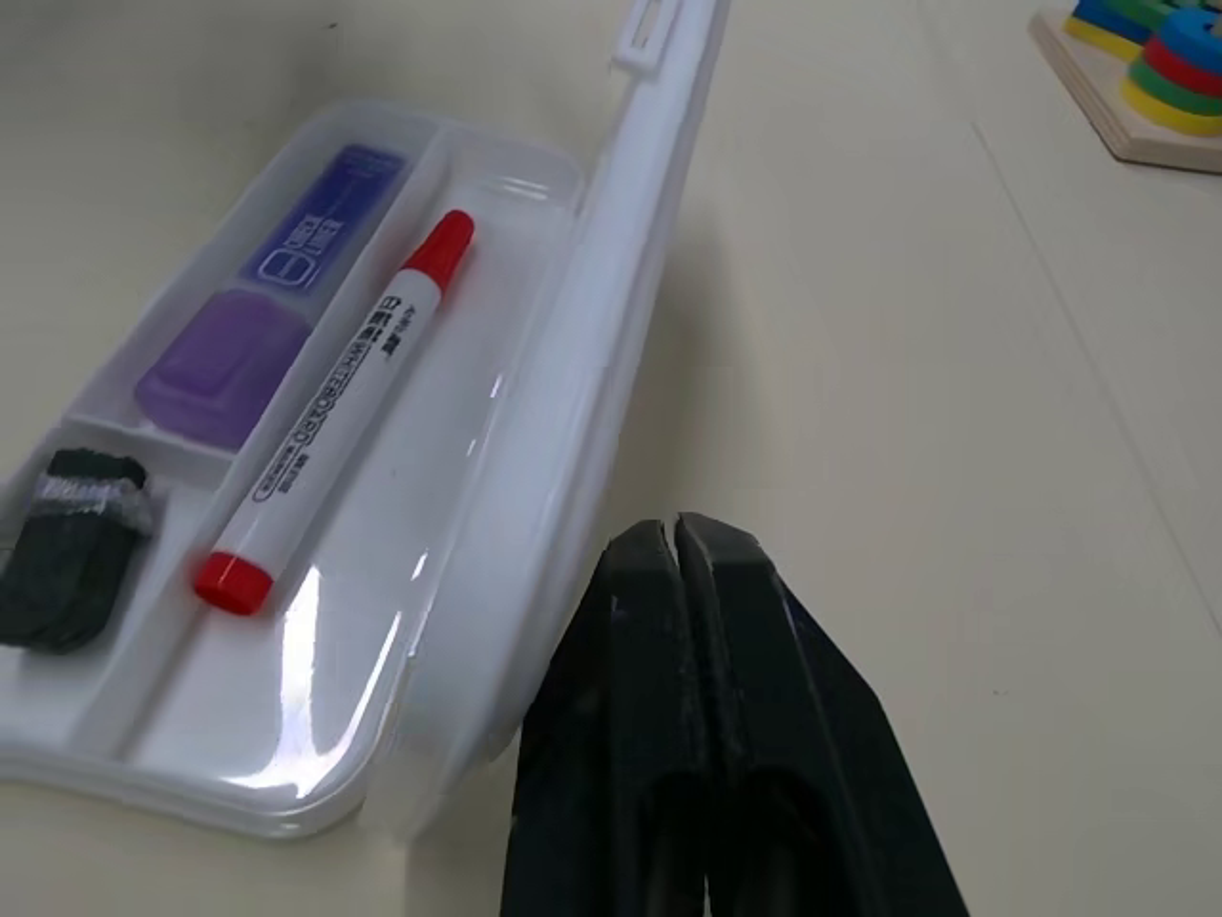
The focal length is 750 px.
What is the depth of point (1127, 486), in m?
0.226
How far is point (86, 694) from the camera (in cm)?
14.1
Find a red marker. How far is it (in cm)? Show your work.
Pixel: (342, 409)
Edges: (315, 394), (366, 427)
Apparent span = √((366 − 315)² + (427 − 394)²) = 61 px
Actual span ≈ 1.4 cm
Depth = focal length × actual span / apparent span = 750 × 1.4 / 61 = 17.2 cm
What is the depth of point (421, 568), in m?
0.168
